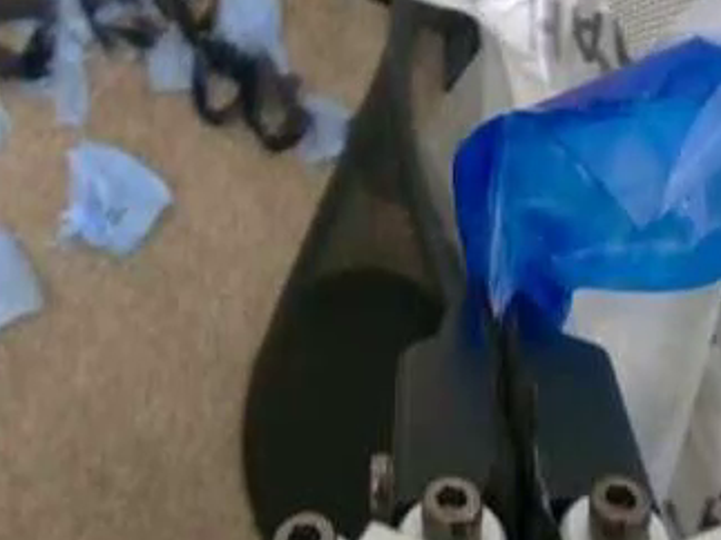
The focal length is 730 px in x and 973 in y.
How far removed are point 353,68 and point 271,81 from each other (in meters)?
0.076

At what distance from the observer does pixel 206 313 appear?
47.5 centimetres

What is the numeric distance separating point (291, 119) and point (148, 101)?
9.9 centimetres

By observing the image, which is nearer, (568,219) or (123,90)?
(568,219)

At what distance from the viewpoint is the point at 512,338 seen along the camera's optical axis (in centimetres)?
12.0

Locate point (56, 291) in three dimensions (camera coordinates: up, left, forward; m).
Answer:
(-0.010, 0.178, 0.444)

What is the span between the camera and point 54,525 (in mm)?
400

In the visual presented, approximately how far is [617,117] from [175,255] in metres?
0.395

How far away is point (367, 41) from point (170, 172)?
19.2 cm

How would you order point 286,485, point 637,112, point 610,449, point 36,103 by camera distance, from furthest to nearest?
point 36,103 → point 286,485 → point 637,112 → point 610,449

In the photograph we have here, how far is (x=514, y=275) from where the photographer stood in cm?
12.6

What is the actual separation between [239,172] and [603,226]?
419mm

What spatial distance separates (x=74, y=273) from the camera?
45.1 cm

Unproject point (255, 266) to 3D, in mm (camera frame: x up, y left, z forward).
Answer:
(1, 70, 499)

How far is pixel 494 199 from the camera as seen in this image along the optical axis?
0.128 metres

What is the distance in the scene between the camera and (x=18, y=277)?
0.437m

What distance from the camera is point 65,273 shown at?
1.474 feet

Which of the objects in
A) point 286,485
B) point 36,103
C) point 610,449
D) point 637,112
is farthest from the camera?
point 36,103

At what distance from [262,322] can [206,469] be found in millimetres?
84

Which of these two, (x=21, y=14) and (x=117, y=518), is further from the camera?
(x=21, y=14)

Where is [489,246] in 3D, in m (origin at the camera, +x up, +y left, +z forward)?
(0.003, -0.023, 0.129)

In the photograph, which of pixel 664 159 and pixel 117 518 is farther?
pixel 117 518

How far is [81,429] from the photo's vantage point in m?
0.423
